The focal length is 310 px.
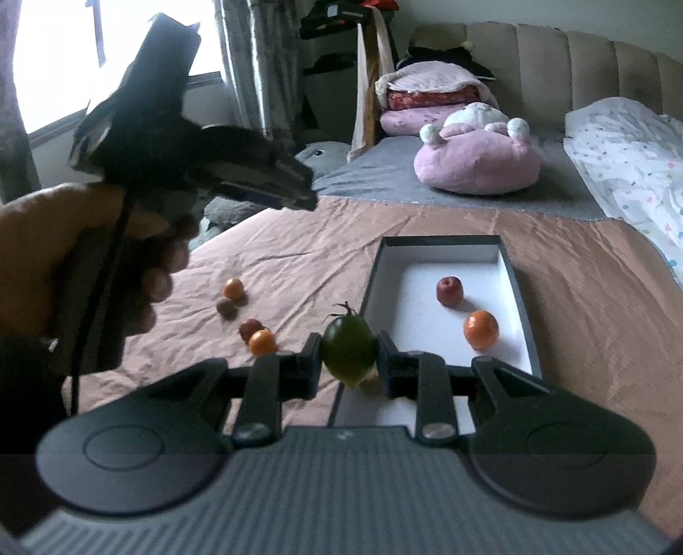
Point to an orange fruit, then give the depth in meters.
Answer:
(480, 329), 0.299 meters

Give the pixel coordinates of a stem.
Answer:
(348, 309)

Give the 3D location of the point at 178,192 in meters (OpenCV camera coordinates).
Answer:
(-0.095, -0.039, 0.158)

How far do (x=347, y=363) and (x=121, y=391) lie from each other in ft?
1.158

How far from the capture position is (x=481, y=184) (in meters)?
0.625

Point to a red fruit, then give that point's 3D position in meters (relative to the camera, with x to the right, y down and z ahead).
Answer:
[448, 290], at (0.122, 0.033, 0.365)

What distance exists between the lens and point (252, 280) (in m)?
0.498

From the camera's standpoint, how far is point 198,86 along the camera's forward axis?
52.29 inches

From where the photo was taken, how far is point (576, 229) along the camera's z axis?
471mm

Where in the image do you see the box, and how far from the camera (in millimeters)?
(514, 291), 337 millimeters

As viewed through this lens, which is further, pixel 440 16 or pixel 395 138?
pixel 440 16

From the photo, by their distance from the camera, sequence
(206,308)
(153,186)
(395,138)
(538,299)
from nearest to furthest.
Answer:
(153,186)
(538,299)
(206,308)
(395,138)

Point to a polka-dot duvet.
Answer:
[627,162]

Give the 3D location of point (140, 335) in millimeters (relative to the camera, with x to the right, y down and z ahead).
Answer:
(-306, 109, 388)

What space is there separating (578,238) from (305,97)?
1.961 meters

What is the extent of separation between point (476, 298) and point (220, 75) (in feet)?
5.647

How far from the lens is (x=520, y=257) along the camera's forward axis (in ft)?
1.432

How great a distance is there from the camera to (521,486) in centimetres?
3.6

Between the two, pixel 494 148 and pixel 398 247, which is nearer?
pixel 398 247

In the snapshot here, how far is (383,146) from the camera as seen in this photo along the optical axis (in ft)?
3.972

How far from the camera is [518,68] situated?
1.386m

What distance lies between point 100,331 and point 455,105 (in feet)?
4.428

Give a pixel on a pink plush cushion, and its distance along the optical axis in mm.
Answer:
[477, 162], 607 mm
